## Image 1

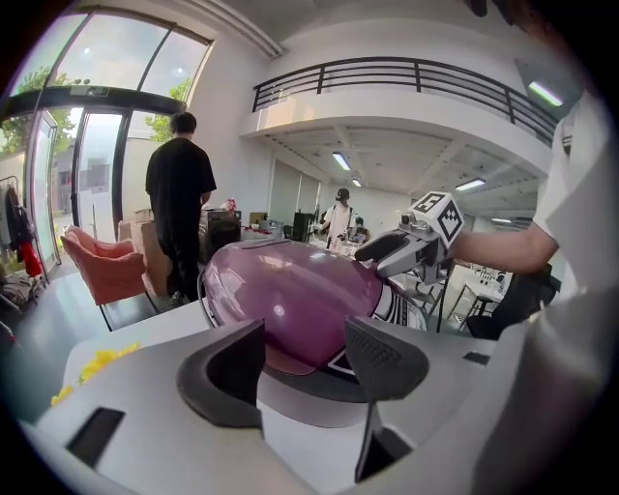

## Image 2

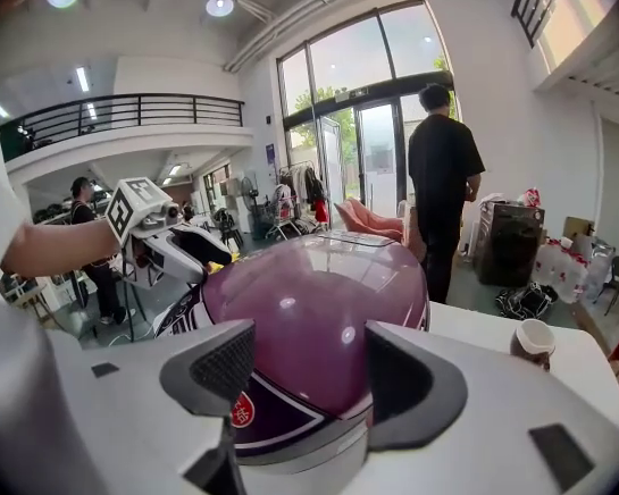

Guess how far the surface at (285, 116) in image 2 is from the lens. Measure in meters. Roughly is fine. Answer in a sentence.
The surface at (285, 116) in image 2 lies at roughly 3.5 m from the camera.
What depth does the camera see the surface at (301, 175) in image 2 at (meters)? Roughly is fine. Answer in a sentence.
The z-distance from the camera to the surface at (301, 175) in image 2 is 3.2 m.
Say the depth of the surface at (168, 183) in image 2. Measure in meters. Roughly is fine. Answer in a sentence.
The photo places the surface at (168, 183) in image 2 at a depth of 5.4 m.
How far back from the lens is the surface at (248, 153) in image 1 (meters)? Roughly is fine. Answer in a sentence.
The surface at (248, 153) in image 1 is at a depth of 2.9 m.
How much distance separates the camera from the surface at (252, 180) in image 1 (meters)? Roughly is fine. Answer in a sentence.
The camera depth at the surface at (252, 180) in image 1 is 3.3 m.
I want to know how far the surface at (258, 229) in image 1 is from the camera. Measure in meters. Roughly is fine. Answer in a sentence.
The depth of the surface at (258, 229) in image 1 is 3.4 m.
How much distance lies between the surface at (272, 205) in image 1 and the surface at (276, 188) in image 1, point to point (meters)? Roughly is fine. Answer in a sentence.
The vector from the surface at (272, 205) in image 1 to the surface at (276, 188) in image 1 has a length of 0.5 m.
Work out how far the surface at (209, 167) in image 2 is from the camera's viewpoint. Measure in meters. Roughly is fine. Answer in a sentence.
The distance between the lens and the surface at (209, 167) in image 2 is 5.6 m.
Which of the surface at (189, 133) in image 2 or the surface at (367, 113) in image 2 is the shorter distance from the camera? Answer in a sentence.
In the comparison between the surface at (189, 133) in image 2 and the surface at (367, 113) in image 2, the closer to the camera is the surface at (367, 113) in image 2.
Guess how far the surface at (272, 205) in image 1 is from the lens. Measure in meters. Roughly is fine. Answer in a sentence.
Relative to the camera, the surface at (272, 205) in image 1 sits at a depth of 4.3 m.
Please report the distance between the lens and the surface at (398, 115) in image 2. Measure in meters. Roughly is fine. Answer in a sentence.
Along the camera's viewing axis, the surface at (398, 115) in image 2 is 2.2 m out.
